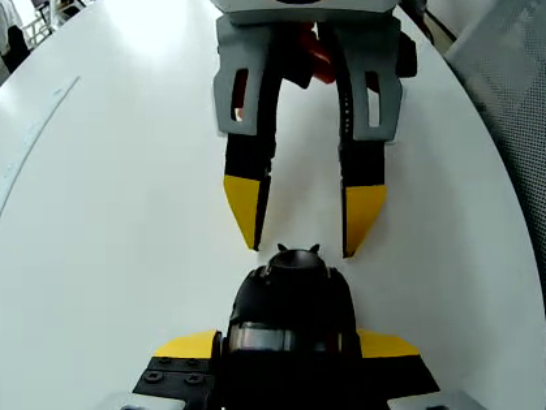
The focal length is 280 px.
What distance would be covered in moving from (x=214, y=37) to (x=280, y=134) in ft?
0.802

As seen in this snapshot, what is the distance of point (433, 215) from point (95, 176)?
1.002ft

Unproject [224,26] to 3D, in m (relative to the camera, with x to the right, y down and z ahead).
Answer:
(-0.028, -0.096, 0.126)

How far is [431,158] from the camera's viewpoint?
0.659ft

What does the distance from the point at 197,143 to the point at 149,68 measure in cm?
20.0

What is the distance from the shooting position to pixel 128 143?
25.3 centimetres

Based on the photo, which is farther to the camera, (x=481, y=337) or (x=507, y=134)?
(x=507, y=134)

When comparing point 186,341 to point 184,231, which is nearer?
point 186,341

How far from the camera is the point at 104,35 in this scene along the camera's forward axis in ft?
1.575

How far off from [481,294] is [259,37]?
0.213 m

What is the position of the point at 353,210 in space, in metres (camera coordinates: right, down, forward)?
(0.043, 0.003, 0.144)

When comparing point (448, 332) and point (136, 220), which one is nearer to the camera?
point (448, 332)

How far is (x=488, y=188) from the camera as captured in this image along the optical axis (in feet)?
0.590

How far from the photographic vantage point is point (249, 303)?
0.088 metres

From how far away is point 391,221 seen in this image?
0.587ft

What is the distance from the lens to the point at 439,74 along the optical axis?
0.848ft

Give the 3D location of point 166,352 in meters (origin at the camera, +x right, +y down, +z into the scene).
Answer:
(-0.040, 0.054, 0.086)

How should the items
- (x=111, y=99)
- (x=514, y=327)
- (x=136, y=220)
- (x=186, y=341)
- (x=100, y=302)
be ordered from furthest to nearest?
(x=111, y=99)
(x=136, y=220)
(x=100, y=302)
(x=514, y=327)
(x=186, y=341)

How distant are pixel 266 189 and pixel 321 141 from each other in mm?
87

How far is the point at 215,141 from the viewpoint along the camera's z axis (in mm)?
236

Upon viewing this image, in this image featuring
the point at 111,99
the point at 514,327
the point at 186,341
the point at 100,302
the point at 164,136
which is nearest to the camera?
the point at 186,341

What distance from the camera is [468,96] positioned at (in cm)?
25.8

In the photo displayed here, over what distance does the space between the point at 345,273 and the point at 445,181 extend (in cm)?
11.3
